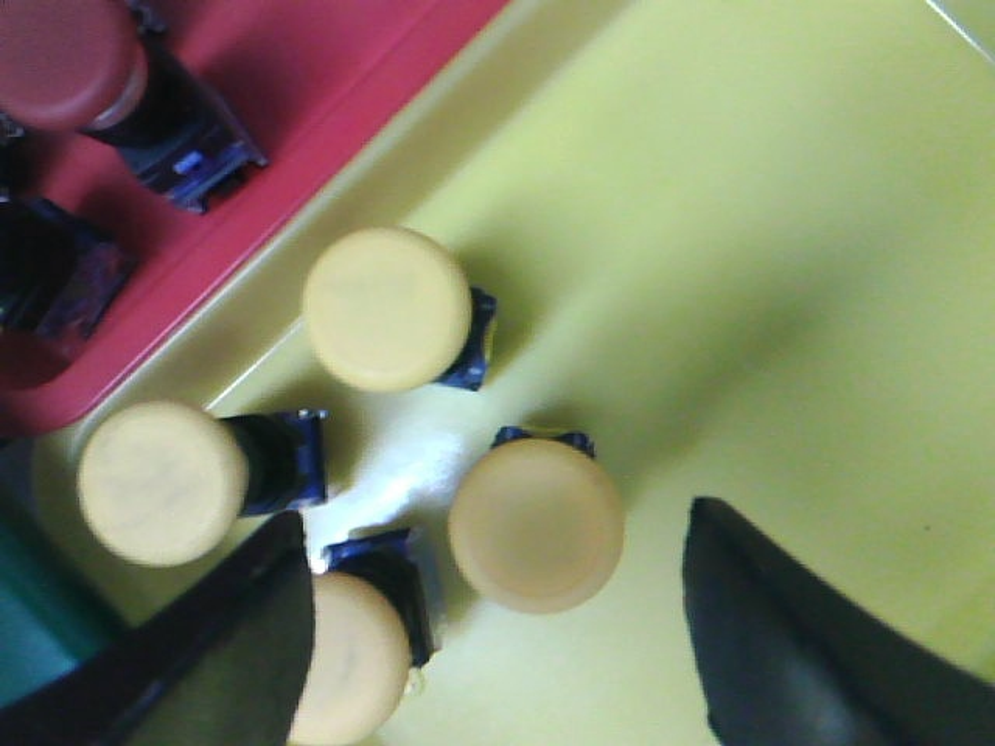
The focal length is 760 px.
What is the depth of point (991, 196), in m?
0.234
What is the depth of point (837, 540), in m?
0.232
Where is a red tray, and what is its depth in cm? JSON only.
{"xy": [316, 73], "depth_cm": 25.2}
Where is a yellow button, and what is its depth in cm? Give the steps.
Pixel: (389, 310)
Edge pixels: (303, 310), (470, 310)
Size in the image = 470 - 303 = 167 px
Actual size ≈ 3.7 cm
Depth = focal length × actual size / size in the image = 760 × 3.7 / 167 = 16.8 cm
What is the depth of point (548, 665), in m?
0.238
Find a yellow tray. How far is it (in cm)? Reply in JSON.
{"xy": [720, 205], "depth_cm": 24.0}
